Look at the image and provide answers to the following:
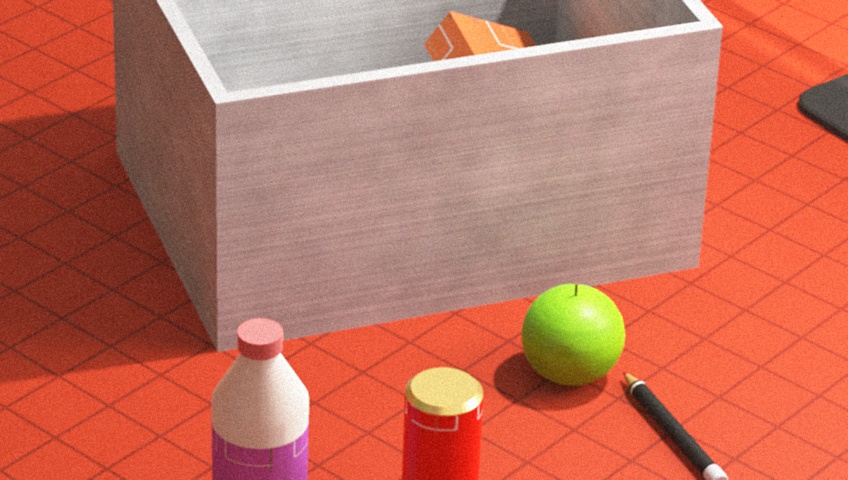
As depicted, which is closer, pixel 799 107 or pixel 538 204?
pixel 538 204

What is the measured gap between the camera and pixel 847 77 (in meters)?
2.648

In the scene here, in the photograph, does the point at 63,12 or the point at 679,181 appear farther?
the point at 63,12

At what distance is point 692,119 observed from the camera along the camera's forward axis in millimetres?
2324

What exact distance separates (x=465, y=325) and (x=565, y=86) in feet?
0.676

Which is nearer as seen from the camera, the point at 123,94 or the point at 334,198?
the point at 334,198

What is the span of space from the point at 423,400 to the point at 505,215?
0.325 meters

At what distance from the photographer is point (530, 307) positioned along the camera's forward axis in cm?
225.6

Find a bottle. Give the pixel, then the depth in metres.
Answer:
[260,411], 2.001 metres

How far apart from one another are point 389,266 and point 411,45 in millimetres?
312

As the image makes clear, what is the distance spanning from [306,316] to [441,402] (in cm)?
30.3

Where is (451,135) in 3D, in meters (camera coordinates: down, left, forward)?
(-0.078, -0.021, 2.254)

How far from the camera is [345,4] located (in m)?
2.506

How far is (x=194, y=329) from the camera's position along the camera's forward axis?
7.586ft

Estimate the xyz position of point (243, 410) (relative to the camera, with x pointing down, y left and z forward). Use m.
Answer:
(0.113, 0.120, 2.002)

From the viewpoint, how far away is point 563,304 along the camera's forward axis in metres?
2.233

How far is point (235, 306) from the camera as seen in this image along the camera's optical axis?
2.271 metres

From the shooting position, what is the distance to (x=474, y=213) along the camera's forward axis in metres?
2.301
